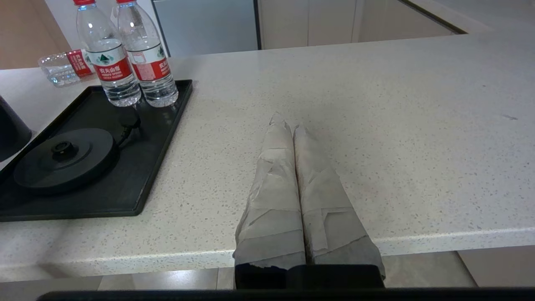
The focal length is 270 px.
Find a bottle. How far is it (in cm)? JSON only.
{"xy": [138, 31], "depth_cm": 46.0}
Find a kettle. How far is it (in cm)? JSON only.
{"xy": [15, 133], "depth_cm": 46.6}
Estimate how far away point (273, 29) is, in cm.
184.2
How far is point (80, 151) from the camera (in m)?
0.420
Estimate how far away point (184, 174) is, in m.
0.402
